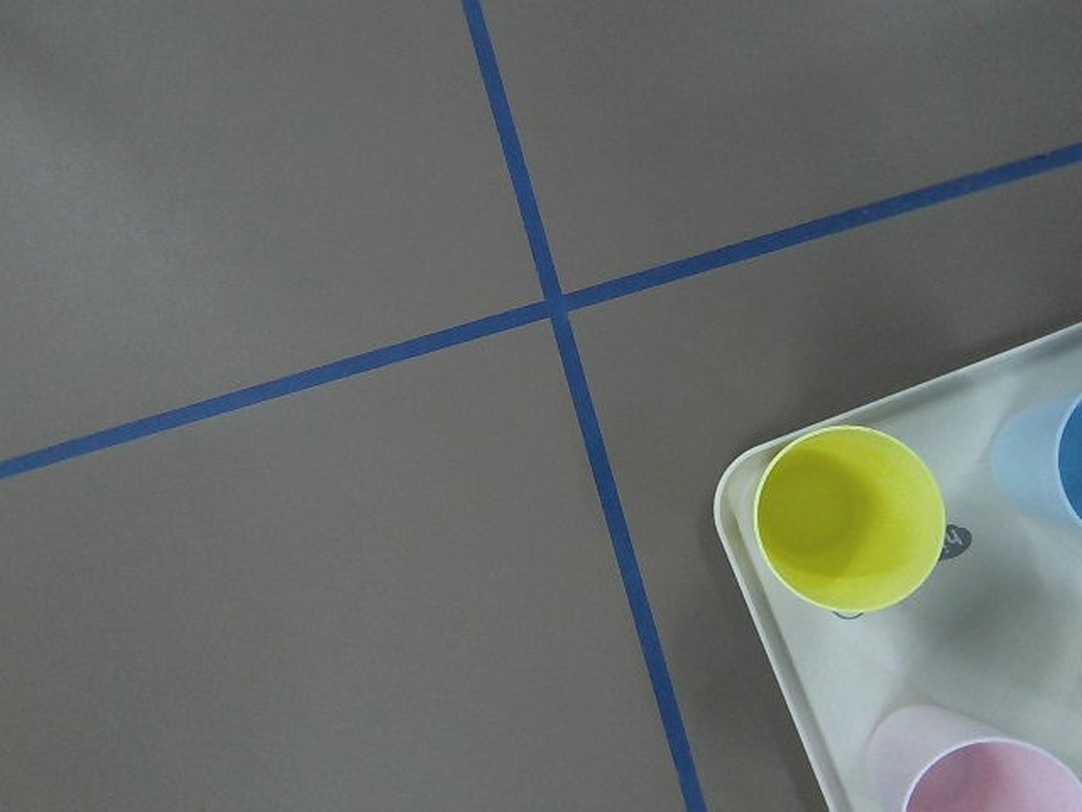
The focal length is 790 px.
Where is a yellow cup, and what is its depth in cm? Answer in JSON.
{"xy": [851, 516], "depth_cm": 40.1}
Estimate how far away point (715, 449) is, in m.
0.417
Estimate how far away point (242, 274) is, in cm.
45.3
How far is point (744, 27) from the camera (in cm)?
43.1
